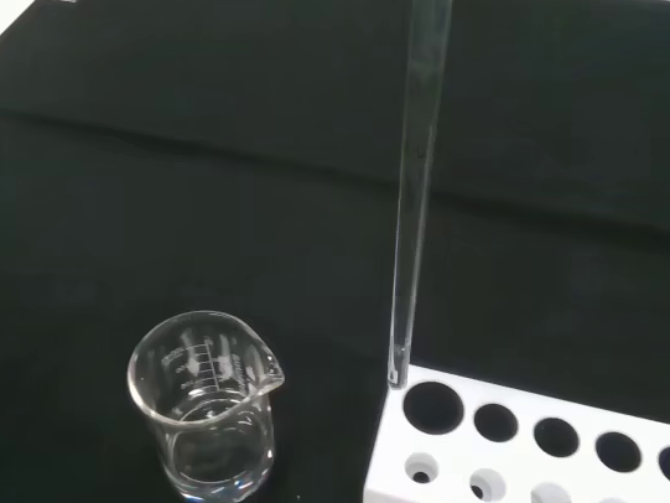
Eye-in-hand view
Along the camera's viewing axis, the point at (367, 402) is 18.7 in out.
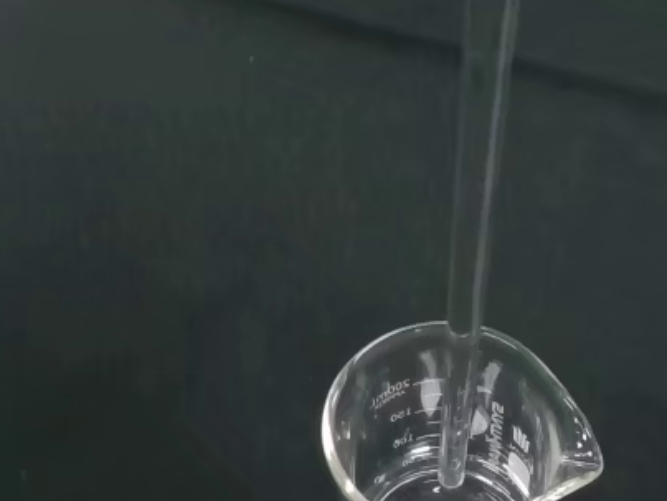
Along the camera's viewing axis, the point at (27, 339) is 16.5 in out.
